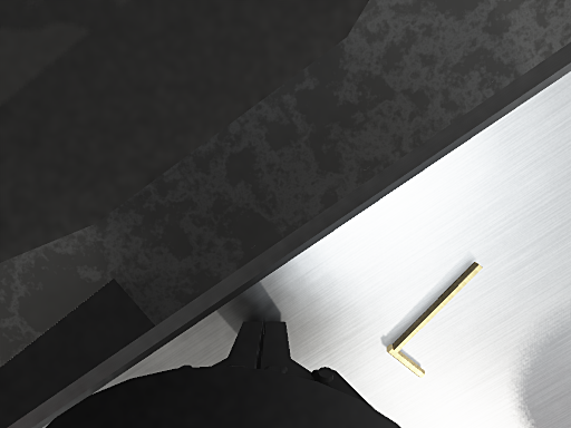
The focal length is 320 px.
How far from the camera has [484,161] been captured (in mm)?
117

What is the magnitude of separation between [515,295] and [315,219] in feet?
0.280

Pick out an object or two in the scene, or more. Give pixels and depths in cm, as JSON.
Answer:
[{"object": "hex key", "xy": [427, 318], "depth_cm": 12.5}]

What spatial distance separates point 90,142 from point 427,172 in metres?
0.352

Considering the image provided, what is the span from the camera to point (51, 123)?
26.0 cm

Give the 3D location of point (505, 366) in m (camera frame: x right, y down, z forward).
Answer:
(0.092, 0.063, 0.134)

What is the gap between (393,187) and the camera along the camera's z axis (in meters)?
0.119

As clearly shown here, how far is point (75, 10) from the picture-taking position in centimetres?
17.2

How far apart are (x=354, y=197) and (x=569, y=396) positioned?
0.125 m

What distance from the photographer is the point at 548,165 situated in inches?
4.63

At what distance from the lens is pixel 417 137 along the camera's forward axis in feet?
2.742

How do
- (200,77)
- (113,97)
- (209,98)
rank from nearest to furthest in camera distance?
(113,97)
(200,77)
(209,98)

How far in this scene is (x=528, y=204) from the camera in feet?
0.395

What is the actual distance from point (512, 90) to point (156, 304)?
96.0 centimetres

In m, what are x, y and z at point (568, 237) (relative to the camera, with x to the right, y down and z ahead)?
(0.108, 0.009, 0.123)

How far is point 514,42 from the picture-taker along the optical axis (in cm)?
79.4

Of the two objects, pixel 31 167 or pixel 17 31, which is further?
pixel 31 167

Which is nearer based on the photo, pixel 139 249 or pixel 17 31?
pixel 17 31
